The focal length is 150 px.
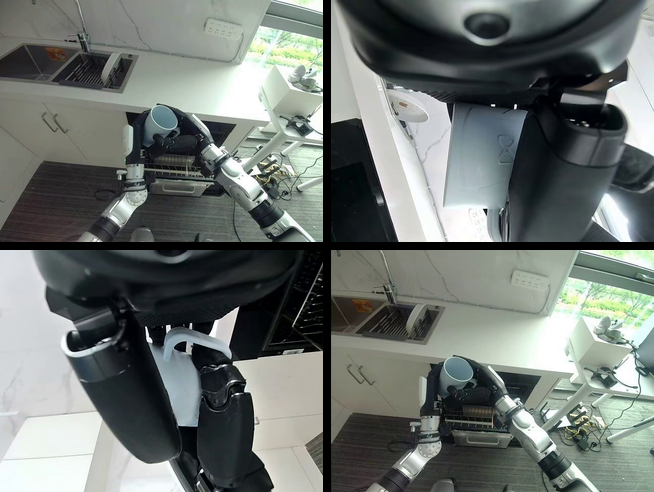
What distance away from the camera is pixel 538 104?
0.064 m

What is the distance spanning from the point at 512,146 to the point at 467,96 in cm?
3.8

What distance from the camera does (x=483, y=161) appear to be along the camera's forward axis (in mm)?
89

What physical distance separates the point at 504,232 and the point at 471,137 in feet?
0.191

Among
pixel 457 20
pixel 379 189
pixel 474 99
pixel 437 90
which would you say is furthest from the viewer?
pixel 379 189

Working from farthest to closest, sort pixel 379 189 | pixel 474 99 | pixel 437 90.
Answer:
pixel 379 189, pixel 474 99, pixel 437 90

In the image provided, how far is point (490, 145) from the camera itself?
0.088 m

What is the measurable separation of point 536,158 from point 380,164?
30.1 centimetres

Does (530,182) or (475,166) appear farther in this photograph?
(475,166)

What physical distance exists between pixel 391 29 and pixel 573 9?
0.046 meters

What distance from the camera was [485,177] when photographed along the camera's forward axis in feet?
0.293

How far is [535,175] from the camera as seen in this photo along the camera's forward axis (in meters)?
0.064

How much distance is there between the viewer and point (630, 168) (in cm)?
7.0

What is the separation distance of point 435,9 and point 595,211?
8.8cm

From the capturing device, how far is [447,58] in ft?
0.145

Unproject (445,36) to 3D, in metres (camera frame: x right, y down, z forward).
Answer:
(-0.015, -0.025, 0.042)

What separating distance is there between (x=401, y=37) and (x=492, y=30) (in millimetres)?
24

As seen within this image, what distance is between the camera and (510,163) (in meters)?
0.089

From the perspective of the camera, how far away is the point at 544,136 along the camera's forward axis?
5.8 cm

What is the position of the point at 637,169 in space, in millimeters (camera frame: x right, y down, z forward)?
(63, 19, 69)

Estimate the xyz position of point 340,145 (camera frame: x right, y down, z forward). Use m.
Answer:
(-0.281, 0.030, 0.265)

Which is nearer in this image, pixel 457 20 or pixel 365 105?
pixel 457 20

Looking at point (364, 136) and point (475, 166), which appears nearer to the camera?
point (475, 166)
